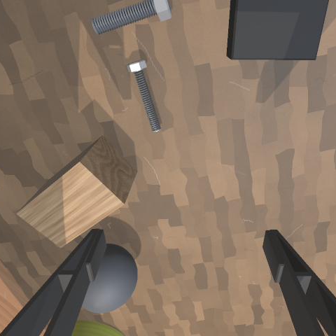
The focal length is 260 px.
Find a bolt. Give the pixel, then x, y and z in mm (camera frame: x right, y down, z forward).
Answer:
(145, 92), at (-13, -43, 151)

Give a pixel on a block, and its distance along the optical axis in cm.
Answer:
[275, 29], 11.7 cm

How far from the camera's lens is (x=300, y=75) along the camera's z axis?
145 mm

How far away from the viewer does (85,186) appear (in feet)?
0.481

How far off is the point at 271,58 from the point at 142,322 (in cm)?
26.4

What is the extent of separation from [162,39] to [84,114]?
0.066 meters

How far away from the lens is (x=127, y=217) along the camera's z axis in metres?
0.204

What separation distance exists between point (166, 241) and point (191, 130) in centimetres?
9.7

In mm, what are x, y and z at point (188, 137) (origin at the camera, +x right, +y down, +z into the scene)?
(13, -20, 169)

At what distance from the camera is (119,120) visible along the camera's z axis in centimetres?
16.8

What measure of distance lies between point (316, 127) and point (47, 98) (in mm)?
168

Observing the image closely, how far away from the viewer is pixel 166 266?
0.226 meters

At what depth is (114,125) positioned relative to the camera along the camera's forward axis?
0.170 m

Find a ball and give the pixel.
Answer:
[112,280]

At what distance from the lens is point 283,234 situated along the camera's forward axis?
199 millimetres

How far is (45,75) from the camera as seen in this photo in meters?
0.159

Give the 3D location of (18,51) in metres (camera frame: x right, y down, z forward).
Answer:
(-0.085, -0.066, 0.154)
